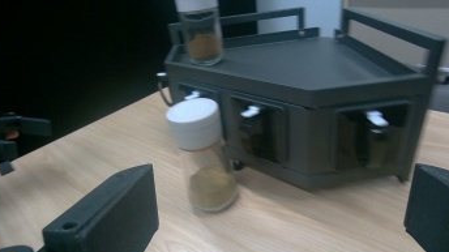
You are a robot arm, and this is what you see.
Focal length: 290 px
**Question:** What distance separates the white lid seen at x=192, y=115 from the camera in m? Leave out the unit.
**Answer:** 0.305

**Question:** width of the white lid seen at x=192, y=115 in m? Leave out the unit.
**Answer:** 0.054

